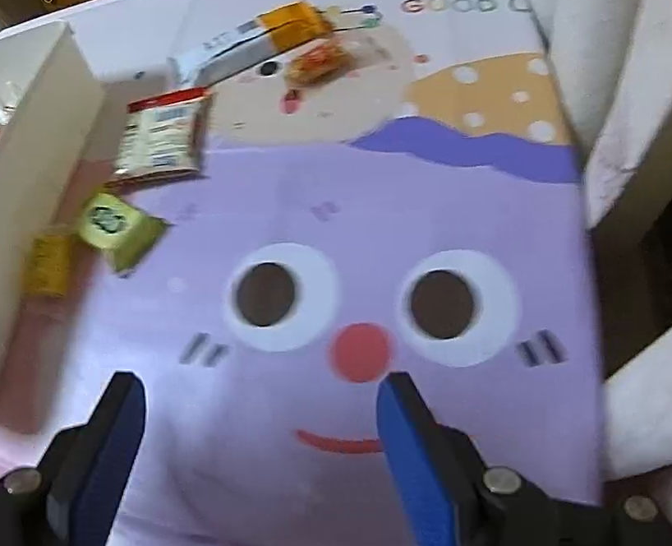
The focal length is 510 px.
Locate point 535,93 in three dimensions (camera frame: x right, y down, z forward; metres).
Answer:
(0.146, -0.124, 0.323)

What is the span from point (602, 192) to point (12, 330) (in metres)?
0.398

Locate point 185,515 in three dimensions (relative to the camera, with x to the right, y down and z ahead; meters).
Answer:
(-0.078, 0.134, 0.243)

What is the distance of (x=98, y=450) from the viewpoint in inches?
3.34

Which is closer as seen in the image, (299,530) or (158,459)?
(299,530)

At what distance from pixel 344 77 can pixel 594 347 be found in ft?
0.830

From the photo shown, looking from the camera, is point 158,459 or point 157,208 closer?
point 158,459

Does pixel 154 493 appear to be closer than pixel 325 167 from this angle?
Yes

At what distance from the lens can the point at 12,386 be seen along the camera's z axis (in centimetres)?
29.1

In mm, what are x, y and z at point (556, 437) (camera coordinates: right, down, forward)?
(115, 84, 232)

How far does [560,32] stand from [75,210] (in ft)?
1.269

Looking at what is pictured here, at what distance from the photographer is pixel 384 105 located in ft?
1.111

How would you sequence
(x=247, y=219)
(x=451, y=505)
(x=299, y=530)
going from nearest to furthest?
1. (x=451, y=505)
2. (x=299, y=530)
3. (x=247, y=219)

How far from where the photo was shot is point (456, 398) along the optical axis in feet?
0.821

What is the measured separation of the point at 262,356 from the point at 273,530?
97mm

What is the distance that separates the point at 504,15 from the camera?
363mm

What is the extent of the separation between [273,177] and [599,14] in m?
0.237

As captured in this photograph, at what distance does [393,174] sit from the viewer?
31.3cm

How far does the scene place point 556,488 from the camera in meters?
0.222

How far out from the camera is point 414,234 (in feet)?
0.961

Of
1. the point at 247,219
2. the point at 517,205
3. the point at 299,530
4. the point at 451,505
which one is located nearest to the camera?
the point at 451,505

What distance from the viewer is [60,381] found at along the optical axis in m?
0.288

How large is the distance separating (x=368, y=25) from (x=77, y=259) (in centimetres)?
29.4
